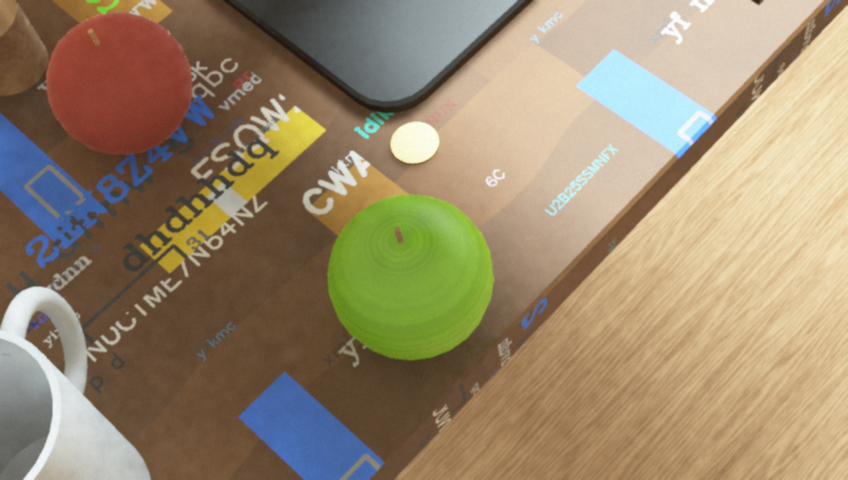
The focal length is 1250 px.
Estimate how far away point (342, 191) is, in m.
0.623
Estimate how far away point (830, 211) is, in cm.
161.8
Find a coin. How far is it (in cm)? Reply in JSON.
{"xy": [414, 143], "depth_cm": 62.9}
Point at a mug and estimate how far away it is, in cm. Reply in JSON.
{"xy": [30, 404], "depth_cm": 54.4}
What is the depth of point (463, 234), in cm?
53.7
